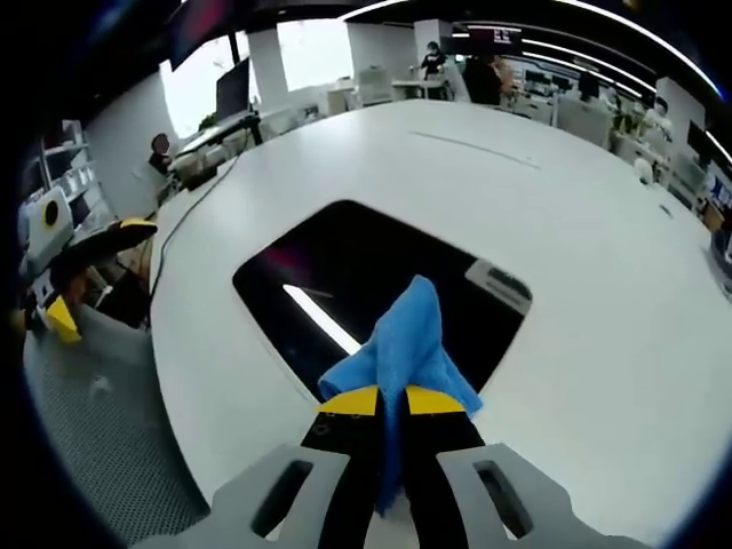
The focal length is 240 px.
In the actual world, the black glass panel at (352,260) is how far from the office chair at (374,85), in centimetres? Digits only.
362.4

